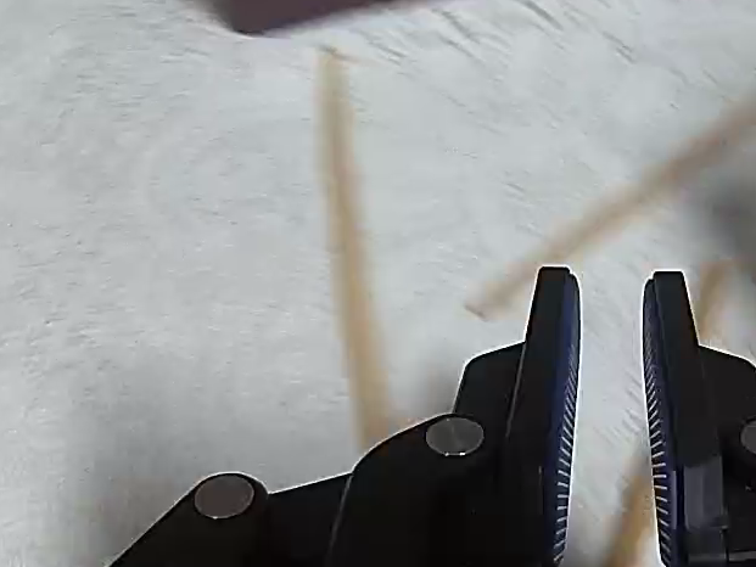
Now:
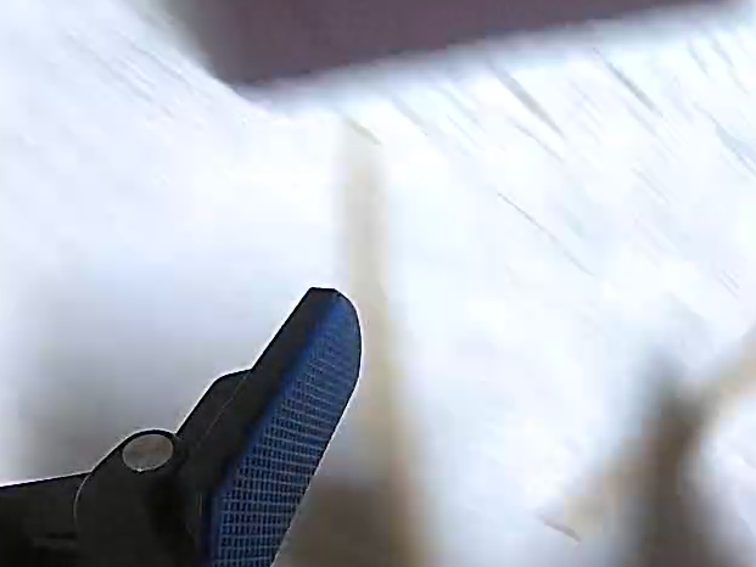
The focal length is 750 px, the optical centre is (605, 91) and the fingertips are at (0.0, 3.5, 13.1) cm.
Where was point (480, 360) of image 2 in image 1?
[420, 202]
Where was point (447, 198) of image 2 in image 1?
[396, 95]
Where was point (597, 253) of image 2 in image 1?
[512, 127]
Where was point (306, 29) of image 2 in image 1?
out of view
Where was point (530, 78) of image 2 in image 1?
[460, 10]
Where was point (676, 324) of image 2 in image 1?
[573, 174]
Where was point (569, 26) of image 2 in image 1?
out of view
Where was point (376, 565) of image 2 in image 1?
[342, 342]
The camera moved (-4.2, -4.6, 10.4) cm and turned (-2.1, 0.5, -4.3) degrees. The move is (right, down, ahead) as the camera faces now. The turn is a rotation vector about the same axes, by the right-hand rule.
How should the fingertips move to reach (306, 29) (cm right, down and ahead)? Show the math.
Match in image 1: out of view, so can't triangulate
Depth ≈ 17.0 cm
Right of the camera ≈ -7.2 cm
Down from the camera ≈ -1.5 cm
Offset = (right, down, depth) − fingertips = (-7.2, -1.5, 17.0) − (0.0, 3.5, 13.1) = (-7.2, -5.0, 3.9) cm
Is that point where the fingertips would close? no
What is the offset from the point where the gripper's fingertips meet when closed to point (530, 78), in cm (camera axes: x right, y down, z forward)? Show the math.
Match in image 1: (460, 10)
Lens distortion: small
Without the rotation = (460, 10) rotated by (2.1, -0.5, 4.3) degrees = (460, -29)
Shift in y = -29 − 78 = -107 px
Pixels from centre = -29 − 91 = -120 px
Depth = (focal length × move down − pixels from centre × move ahead) / shift = (750 × (-4.6) − (-120) × 10.4) / (-107) = (-3450 − (-1248)) / (-107) = -2202 / (-107) = 20.6 cm
Right of the camera = (x − centre x) × depth / focal length = (530 − 605) × 20.6 / 750 = -2.1 cm
Down from the camera = (y − centre y) × depth / focal length = (78 − 91) × 20.6 / 750 = -0.4 cm
Offset = (right, down, depth) − fingertips = (-2.1, -0.4, 20.6) − (0.0, 3.5, 13.1) = (-2.1, -3.9, 7.5) cm
Is that point where the fingertips would close? no
